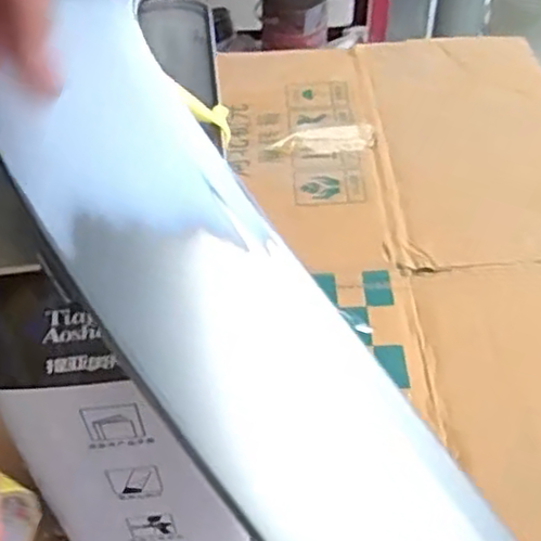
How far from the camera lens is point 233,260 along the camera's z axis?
190mm

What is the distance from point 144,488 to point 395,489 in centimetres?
15.0

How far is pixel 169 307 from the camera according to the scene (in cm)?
18.2

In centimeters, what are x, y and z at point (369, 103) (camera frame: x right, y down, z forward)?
(9.6, -16.2, 74.6)

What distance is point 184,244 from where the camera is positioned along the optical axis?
7.36 inches

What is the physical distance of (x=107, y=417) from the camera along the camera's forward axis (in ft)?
0.859

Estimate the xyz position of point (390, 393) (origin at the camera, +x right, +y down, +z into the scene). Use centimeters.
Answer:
(3.2, 3.3, 19.1)

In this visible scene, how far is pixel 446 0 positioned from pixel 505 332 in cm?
151.3

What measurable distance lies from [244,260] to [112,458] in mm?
132

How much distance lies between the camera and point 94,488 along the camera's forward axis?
0.979 feet

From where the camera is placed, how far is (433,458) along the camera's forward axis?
18.8 cm

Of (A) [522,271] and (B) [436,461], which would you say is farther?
(A) [522,271]

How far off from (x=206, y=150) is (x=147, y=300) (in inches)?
1.85

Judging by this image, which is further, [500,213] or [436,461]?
[500,213]

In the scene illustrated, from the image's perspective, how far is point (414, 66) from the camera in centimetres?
78.8

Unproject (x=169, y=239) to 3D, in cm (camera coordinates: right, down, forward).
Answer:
(-2.6, -0.8, 18.6)

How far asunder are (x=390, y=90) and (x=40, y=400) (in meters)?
0.608

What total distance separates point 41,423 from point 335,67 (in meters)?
0.610

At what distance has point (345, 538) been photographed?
17.7 centimetres

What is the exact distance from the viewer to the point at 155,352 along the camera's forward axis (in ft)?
0.588
